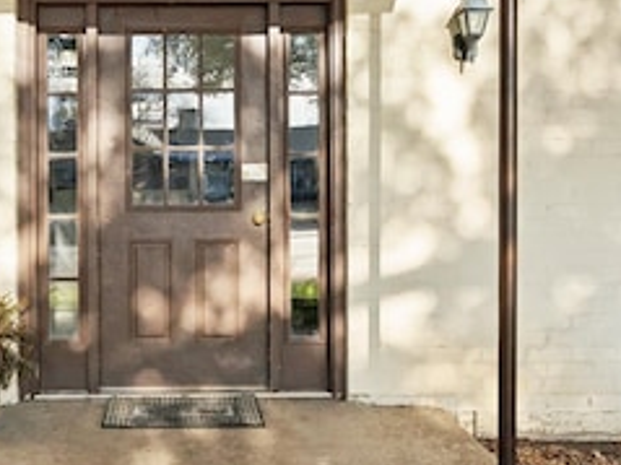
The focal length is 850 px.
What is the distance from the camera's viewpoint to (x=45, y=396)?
441 centimetres

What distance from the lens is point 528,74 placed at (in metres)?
4.68

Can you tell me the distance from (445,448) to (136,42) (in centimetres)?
255

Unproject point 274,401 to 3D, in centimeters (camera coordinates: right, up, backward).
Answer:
(-21, -88, -450)

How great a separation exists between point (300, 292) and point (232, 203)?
0.61m

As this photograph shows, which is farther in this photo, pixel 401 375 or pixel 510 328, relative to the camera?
pixel 401 375

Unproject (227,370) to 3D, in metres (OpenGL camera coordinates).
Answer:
(-0.46, -0.74, -4.61)

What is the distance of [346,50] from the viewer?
4.55 metres

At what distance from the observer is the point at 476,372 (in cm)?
473

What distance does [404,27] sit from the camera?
180 inches

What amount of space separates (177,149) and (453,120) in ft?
4.82

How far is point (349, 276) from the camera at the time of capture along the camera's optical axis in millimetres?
4613

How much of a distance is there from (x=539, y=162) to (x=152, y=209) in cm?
207

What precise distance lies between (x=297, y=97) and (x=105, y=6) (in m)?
1.15

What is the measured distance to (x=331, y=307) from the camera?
466 centimetres

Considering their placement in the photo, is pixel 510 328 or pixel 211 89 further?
pixel 211 89

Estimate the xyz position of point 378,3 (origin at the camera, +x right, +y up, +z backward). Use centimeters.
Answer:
(34, 121, -454)

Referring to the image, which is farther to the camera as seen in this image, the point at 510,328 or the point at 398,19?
the point at 398,19

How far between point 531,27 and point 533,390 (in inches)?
75.8

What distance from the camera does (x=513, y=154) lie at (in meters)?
3.27

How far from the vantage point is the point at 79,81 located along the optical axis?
443 centimetres
